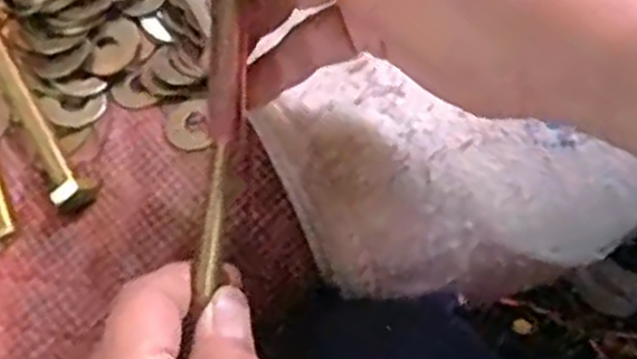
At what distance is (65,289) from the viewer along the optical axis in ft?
0.974

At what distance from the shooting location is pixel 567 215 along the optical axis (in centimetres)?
32.0

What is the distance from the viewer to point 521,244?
0.318 meters

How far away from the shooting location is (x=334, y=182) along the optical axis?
0.300 metres

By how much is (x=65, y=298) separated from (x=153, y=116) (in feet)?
0.253

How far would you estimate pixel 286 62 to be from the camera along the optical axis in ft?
0.891

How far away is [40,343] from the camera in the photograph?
290 millimetres

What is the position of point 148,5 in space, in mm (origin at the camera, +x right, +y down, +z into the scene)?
(-73, -75, 348)

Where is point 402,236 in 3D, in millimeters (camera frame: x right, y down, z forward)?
(30, 20, 305)

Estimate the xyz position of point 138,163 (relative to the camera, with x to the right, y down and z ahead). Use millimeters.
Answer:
(-69, -6, 317)

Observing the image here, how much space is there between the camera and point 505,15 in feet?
0.742

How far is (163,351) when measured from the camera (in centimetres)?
22.8

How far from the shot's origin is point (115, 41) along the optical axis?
0.340 m

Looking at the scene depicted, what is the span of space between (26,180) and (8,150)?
1.5 centimetres

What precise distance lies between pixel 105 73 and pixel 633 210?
21.9 centimetres
